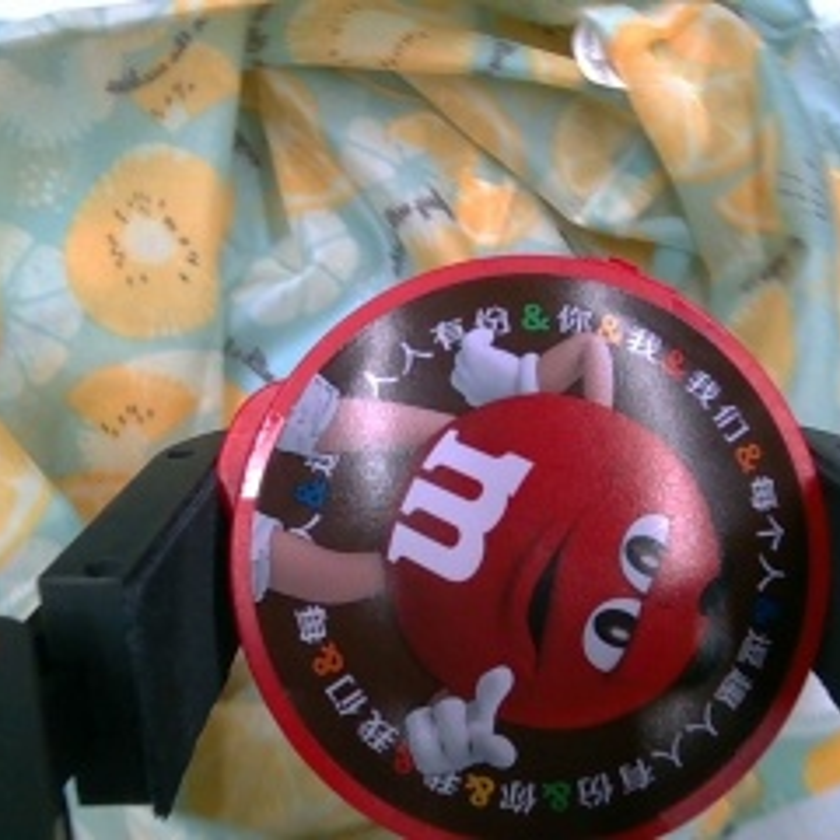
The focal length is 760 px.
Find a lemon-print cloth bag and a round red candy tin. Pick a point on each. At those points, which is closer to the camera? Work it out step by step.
Lemon-print cloth bag: at (71, 204), depth ≈ 18.8 cm
Round red candy tin: at (530, 519), depth ≈ 7.0 cm
Depths: 7.0 < 18.8
Closer: round red candy tin
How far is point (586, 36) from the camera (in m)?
0.190
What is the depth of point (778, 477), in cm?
7.4
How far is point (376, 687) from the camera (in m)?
0.068
